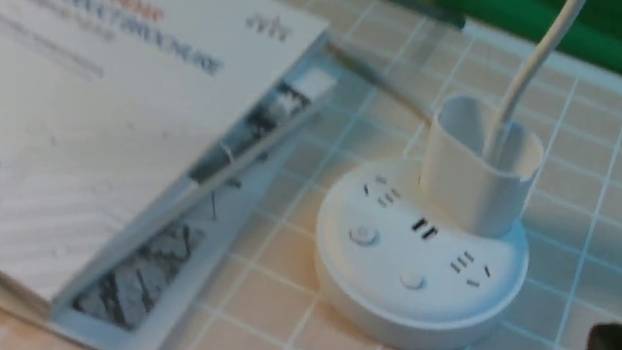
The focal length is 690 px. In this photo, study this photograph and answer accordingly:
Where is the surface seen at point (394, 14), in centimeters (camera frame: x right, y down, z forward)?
(7.5, -14.4, 61.4)

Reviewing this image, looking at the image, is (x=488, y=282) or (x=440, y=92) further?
(x=440, y=92)

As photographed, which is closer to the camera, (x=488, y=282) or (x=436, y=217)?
(x=488, y=282)

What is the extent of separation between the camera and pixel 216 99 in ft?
1.52

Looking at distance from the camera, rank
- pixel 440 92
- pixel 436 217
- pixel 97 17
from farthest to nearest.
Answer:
pixel 440 92 → pixel 97 17 → pixel 436 217

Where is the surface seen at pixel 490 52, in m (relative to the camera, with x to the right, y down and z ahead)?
(0.156, -0.107, 0.590)

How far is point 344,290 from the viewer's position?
395 millimetres

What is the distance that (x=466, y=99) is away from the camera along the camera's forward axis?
1.352ft

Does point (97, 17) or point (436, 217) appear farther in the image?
point (97, 17)

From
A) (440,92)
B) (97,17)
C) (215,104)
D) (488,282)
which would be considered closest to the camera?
(488,282)

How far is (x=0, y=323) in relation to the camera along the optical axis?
1.300 feet

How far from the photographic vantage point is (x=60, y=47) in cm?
47.7

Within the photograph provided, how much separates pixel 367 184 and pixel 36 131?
0.20m

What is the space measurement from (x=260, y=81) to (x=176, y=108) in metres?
0.06

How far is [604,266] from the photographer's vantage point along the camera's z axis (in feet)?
1.48

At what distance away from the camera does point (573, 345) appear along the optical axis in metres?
0.41

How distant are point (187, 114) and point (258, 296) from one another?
0.417 ft

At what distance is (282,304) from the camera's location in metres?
0.41

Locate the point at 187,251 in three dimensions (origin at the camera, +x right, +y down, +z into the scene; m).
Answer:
(-0.076, 0.047, 0.433)

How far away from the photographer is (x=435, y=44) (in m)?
0.59

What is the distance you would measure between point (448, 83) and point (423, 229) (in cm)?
18.1

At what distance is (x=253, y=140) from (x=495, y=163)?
156 millimetres

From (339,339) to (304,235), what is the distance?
7.7cm
